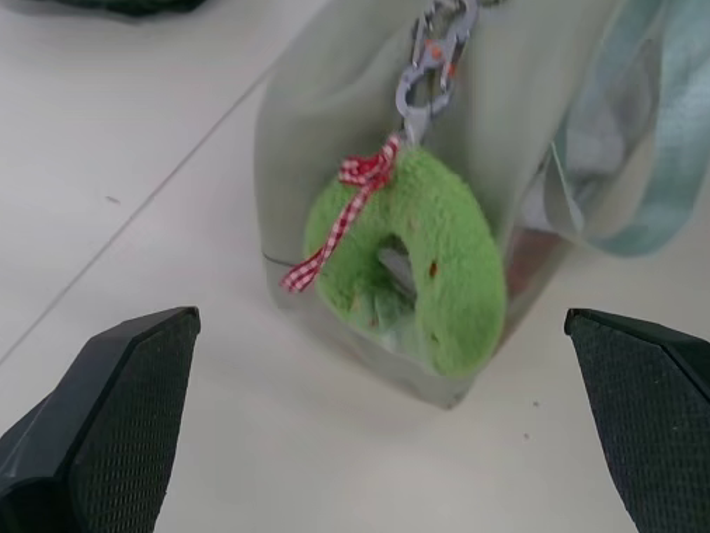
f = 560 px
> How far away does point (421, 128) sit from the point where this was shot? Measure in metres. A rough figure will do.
Approximately 0.15 metres
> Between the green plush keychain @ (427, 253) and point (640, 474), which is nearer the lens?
Point (640, 474)
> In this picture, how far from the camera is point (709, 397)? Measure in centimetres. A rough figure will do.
Approximately 7 centimetres
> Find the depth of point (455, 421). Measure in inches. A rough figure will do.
Approximately 9 inches
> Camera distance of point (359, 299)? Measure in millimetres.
Approximately 162 millimetres
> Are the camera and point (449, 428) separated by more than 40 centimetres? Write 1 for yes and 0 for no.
0
